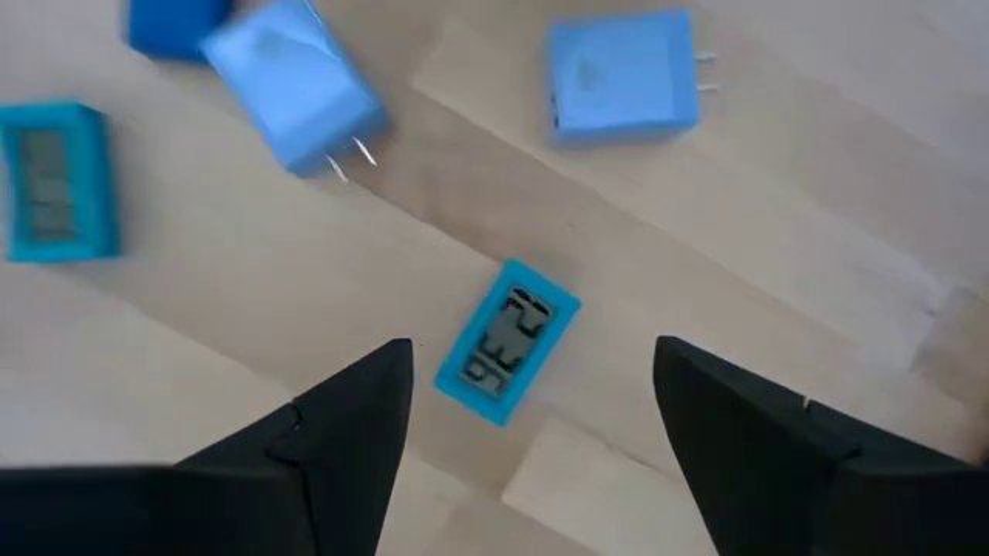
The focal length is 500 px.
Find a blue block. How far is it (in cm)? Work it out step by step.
Position in the image: (306, 98)
Endpoints: (251, 115), (343, 51)
Apparent size = √((343 - 251)² + (115 - 51)²) = 112 px
Real size ≈ 4.2 cm
Depth = focal length × real size / apparent size = 500 × 4.2 / 112 = 18.8 cm
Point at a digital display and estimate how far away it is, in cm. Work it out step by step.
Position in the image: (516, 325)
Endpoints: (478, 387), (534, 297)
Apparent size = √((534 - 478)² + (387 - 297)²) = 106 px
Real size ≈ 4.4 cm
Depth = focal length × real size / apparent size = 500 × 4.4 / 106 = 20.8 cm
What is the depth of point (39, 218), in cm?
20.1
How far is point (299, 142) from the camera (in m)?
0.188
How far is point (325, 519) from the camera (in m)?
0.064
